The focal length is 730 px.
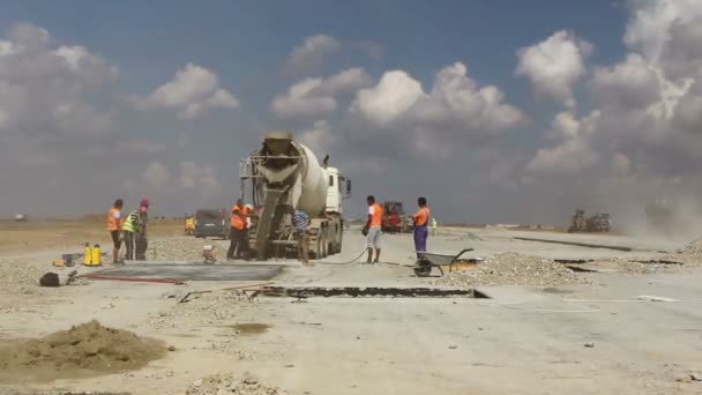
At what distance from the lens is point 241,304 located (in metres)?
12.5

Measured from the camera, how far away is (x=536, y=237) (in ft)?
193

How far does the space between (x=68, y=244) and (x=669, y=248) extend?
107 feet

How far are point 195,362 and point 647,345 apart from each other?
5.43 metres

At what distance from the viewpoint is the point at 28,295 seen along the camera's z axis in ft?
44.7

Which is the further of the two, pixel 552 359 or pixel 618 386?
pixel 552 359

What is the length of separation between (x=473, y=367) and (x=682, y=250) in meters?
24.2

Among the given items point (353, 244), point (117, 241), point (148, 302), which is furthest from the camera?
point (353, 244)

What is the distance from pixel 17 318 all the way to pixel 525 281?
35.7ft

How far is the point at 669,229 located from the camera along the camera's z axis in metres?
63.8

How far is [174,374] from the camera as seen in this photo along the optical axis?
6.93 m

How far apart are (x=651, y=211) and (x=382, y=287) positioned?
190 feet

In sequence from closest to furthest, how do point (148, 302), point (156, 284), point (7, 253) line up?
point (148, 302) < point (156, 284) < point (7, 253)

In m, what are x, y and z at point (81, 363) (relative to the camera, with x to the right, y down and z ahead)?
(-2.66, 1.63, 7.21)

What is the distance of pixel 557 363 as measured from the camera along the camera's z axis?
7.82 metres

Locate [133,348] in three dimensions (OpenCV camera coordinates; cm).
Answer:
(-231, 160, 775)

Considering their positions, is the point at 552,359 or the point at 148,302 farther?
the point at 148,302

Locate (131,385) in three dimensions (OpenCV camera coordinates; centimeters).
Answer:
(-195, 167, 649)

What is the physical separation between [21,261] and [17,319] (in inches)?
587

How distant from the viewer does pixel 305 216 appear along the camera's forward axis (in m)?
23.2

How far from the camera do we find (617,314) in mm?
11773

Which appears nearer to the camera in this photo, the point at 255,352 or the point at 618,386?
the point at 618,386

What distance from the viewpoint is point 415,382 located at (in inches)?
267
